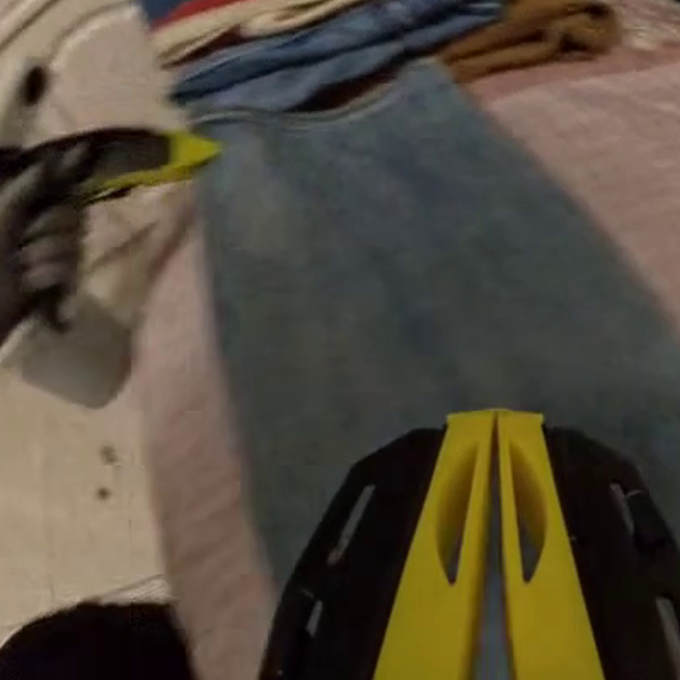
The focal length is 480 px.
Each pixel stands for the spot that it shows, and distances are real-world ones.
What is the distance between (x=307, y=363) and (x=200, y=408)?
0.095 m

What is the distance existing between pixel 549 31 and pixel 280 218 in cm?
31.8

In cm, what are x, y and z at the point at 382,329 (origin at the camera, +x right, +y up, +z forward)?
(2.5, 0.6, 29.1)

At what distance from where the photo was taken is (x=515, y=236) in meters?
0.293

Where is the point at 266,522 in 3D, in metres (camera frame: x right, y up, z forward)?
(-0.047, -0.102, 0.271)

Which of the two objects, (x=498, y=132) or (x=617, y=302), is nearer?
(x=617, y=302)

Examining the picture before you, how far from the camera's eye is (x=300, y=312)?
0.325 metres

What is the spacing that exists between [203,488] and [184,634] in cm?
9.4

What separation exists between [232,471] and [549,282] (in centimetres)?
22.8

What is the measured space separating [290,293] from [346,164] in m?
0.126

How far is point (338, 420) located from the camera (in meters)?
0.274

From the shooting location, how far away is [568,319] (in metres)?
0.248

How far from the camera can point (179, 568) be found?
0.294m

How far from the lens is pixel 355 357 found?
289 millimetres

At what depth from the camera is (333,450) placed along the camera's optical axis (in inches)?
10.45

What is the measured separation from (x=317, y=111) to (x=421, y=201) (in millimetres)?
183

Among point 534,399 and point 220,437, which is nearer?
point 534,399

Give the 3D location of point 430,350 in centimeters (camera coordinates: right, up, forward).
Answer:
(5.1, -0.5, 27.1)

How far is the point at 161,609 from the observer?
290 mm

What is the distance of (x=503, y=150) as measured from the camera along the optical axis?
339 mm

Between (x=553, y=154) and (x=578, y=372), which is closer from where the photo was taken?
(x=578, y=372)
